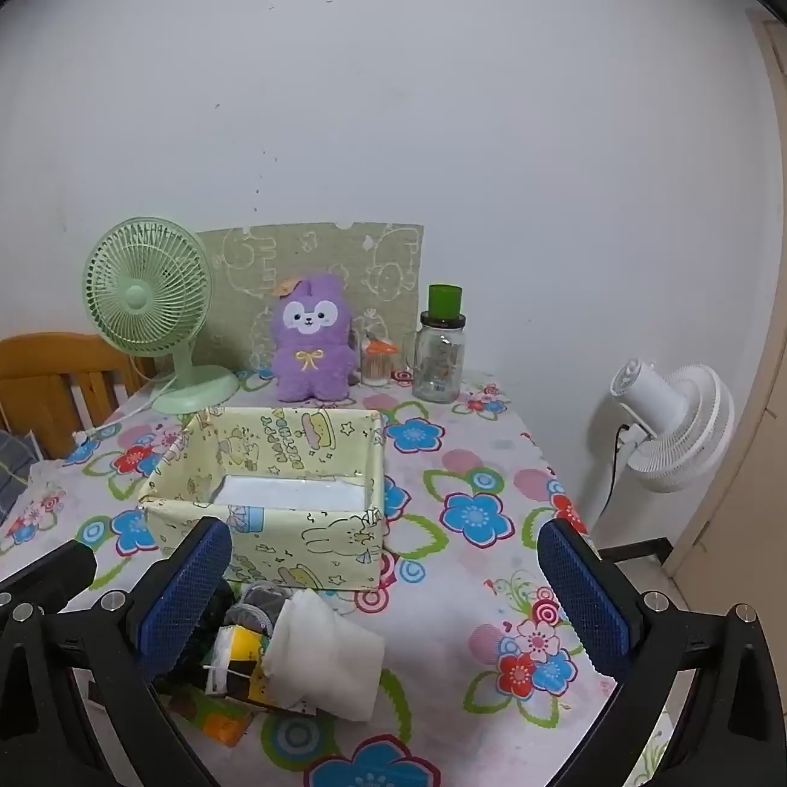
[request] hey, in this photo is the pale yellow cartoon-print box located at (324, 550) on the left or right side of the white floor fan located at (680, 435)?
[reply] left
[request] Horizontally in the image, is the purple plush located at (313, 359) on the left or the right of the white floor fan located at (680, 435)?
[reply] left
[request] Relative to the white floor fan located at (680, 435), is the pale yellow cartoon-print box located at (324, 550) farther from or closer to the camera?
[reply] closer
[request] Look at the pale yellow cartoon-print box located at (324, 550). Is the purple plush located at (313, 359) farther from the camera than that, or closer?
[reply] farther
